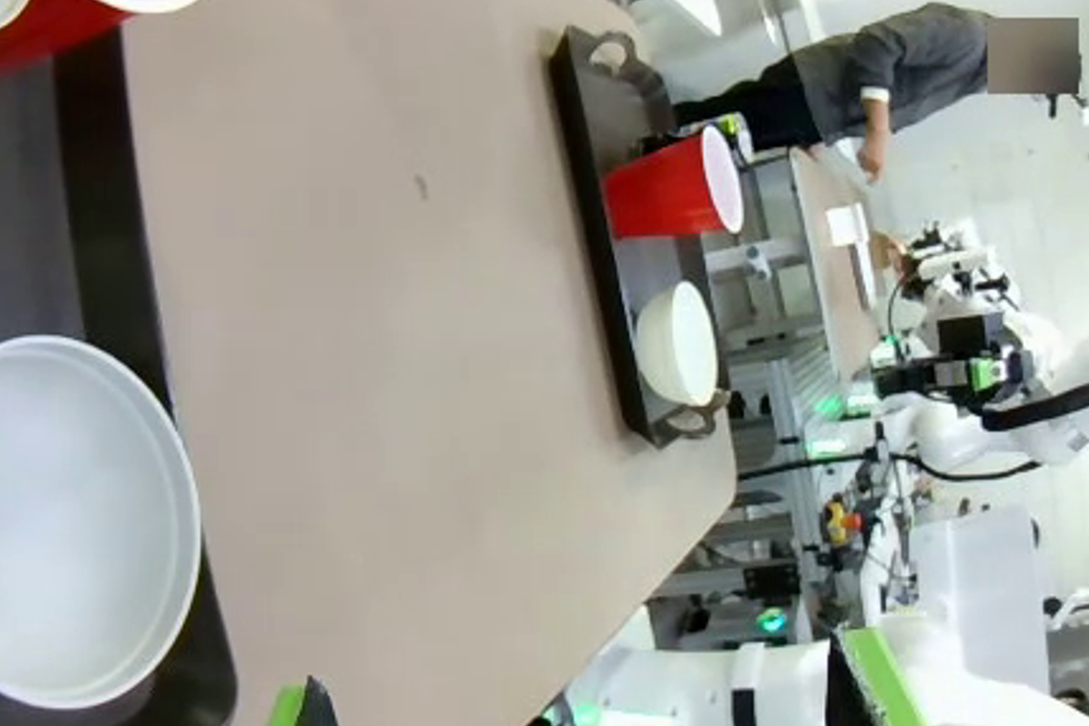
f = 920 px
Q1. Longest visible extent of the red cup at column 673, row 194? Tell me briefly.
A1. Around 5.0 inches long.

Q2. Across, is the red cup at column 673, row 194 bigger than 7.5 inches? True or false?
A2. False.

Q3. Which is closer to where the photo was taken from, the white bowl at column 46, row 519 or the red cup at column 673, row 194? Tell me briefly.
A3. Going with the white bowl.

